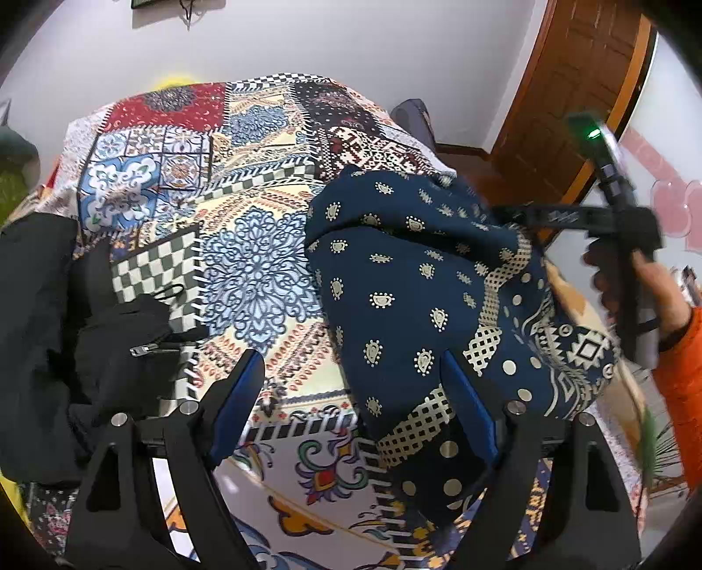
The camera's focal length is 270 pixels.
Q: Where along the depth axis is the patchwork bedspread at (259,262), counting from the camera (inches)? Round it. Return JSON.
A: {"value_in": 8}
Q: Which object, the spot at pixel (446,157) or the spot at pixel (309,290), has more distance to the camera? Return JSON.
A: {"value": "spot at pixel (446,157)"}
Q: What's the depth to the navy garment at (417,285) (inches)? Round it. Return JSON.
A: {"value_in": 5}
